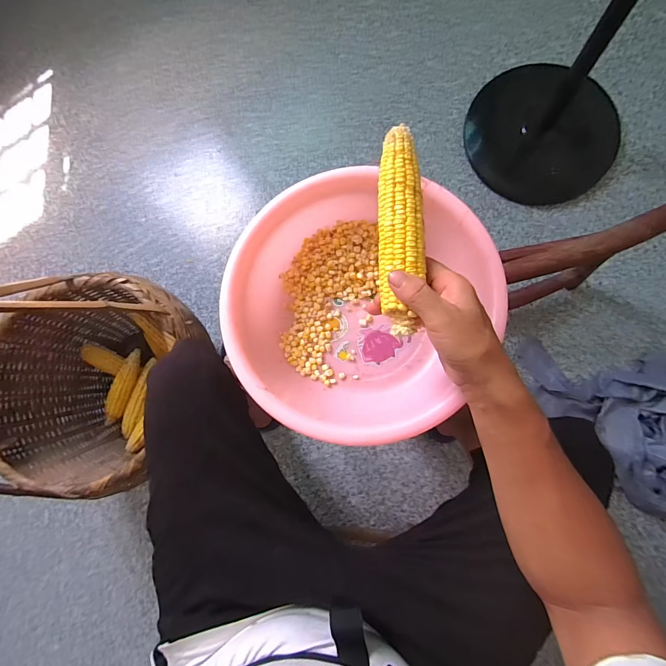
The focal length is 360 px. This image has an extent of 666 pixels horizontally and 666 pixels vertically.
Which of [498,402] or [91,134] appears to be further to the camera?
[91,134]

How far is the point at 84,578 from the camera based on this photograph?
854mm

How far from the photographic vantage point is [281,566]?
38.9 cm

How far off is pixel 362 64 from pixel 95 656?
1.584 meters

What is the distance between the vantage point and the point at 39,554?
0.883m

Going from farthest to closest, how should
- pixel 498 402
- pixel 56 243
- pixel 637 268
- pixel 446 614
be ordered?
pixel 56 243, pixel 637 268, pixel 446 614, pixel 498 402

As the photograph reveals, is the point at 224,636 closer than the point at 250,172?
Yes

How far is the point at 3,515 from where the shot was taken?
2.913 feet

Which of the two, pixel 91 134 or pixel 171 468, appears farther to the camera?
pixel 91 134

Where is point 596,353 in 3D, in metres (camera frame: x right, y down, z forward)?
(0.613, 0.048, 0.844)

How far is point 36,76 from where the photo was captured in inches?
40.90

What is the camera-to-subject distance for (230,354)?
425mm

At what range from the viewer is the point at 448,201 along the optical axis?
419mm

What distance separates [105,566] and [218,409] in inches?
29.17

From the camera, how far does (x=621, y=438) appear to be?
2.532 feet

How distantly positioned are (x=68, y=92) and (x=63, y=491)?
109.3 centimetres

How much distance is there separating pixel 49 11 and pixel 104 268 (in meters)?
0.834

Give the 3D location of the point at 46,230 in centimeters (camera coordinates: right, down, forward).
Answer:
(-78.1, -27.8, 98.7)

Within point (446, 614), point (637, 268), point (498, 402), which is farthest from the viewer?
point (637, 268)

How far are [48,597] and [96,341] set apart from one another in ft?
2.053

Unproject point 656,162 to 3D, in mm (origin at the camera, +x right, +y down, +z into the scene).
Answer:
(764, -404, 856)

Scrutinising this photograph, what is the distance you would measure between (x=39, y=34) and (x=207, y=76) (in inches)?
22.01

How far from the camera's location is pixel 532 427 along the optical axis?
0.996 feet
